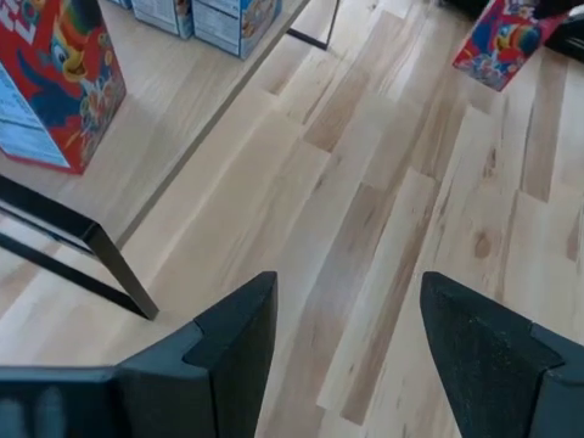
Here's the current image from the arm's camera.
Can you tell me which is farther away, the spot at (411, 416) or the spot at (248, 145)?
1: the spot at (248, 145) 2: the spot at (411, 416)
1
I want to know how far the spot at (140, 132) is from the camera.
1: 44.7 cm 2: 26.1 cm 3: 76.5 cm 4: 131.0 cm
2
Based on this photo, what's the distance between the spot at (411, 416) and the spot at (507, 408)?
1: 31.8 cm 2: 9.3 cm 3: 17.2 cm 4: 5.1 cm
1
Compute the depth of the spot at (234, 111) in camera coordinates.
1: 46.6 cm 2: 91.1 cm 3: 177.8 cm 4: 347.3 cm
1
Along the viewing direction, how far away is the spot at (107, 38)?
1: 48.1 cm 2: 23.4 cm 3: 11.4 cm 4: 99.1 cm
2
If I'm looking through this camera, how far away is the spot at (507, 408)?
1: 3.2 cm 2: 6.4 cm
2
